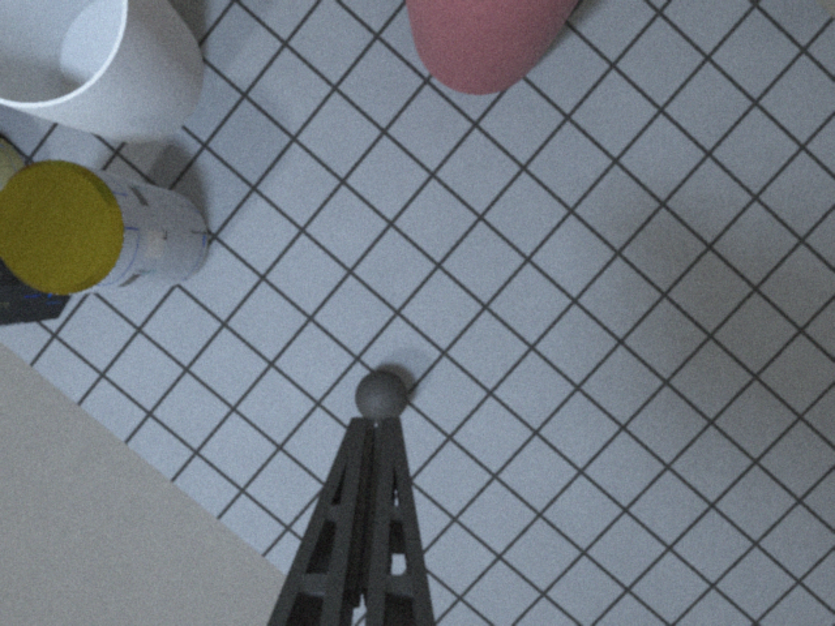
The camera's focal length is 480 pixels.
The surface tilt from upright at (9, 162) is 0°.
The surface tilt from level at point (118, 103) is 88°.
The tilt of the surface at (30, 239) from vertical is 90°.
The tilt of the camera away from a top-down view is 6°.
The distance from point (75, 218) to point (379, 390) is 207 mm.
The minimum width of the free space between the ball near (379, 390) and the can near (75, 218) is 150 mm.
